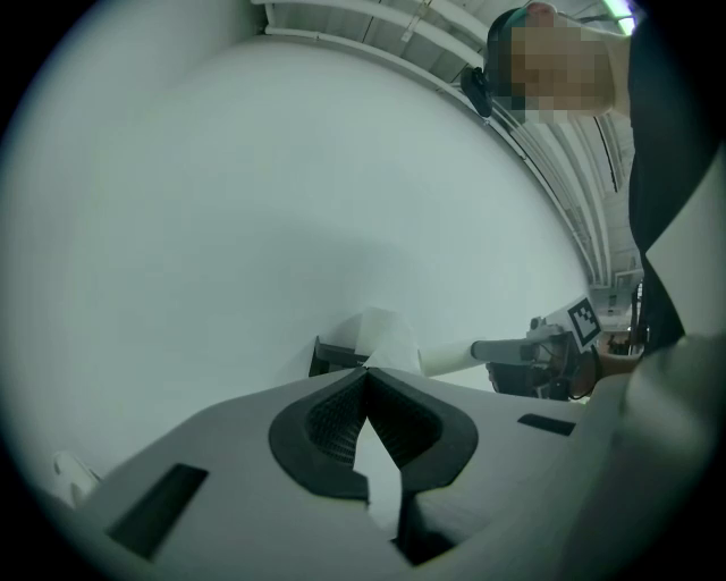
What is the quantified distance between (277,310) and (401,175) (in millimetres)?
539

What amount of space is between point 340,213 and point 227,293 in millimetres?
319

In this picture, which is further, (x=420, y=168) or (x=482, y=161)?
(x=482, y=161)

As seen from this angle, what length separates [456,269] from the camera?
52.4 centimetres

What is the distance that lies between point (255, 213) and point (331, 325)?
310 millimetres

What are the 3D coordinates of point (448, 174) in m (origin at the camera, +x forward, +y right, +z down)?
(0.577, 0.353, -0.465)

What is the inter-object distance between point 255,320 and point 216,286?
0.375ft

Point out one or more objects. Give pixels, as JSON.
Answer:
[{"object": "roll", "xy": [386, 335]}]

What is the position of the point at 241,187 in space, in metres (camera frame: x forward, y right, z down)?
(0.328, -0.291, -0.243)

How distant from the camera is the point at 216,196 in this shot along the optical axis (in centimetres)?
30.5

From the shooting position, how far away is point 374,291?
0.416 m

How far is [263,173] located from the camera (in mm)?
349

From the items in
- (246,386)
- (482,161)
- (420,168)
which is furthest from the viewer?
(482,161)

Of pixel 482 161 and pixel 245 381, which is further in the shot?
pixel 482 161

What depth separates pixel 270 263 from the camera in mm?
343

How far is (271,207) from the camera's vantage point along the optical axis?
0.352 metres

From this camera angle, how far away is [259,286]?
330 mm

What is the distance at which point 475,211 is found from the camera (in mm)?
606
